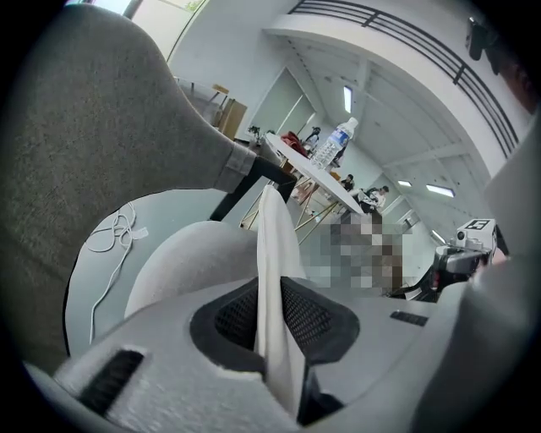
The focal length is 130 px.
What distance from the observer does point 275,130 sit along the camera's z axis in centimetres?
387.2

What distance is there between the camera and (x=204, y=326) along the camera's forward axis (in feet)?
0.142

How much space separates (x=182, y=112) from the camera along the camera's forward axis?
13.3cm

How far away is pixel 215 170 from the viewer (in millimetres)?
234

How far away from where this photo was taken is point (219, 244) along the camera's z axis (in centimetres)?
26.3

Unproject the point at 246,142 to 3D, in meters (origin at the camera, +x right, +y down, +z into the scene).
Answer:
(-0.716, -2.164, 3.364)

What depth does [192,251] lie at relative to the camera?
8.99 inches

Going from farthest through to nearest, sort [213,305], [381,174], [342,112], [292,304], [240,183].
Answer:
[381,174], [342,112], [240,183], [292,304], [213,305]

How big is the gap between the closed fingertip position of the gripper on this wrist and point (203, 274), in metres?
0.179

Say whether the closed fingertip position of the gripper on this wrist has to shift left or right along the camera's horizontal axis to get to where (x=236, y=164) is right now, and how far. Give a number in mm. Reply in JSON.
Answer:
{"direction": "left", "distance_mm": 78}

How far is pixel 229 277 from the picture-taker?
239 millimetres

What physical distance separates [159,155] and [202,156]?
7.3 centimetres

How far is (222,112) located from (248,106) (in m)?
0.846

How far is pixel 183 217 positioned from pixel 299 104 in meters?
4.817

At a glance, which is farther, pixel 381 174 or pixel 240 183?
pixel 381 174

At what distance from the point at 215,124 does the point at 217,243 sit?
2925 mm

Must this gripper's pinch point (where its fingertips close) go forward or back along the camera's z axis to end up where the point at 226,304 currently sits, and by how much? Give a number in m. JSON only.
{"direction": "back", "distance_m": 0.047}

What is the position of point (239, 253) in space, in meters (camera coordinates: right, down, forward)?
(-0.072, 0.083, 0.280)

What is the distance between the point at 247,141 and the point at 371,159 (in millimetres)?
4935

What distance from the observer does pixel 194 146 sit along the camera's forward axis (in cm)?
18.0

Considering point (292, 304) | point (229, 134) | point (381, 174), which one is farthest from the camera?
point (381, 174)

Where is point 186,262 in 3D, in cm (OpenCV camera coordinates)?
(-16.0, 8.6, 20.9)

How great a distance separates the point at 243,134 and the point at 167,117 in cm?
370.4

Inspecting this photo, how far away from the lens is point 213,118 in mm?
2025

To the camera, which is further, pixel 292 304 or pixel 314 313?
pixel 292 304

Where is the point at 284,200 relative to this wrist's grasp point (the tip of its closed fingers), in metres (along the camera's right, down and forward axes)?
(0.026, -0.097, 0.211)

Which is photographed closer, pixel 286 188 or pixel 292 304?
pixel 292 304
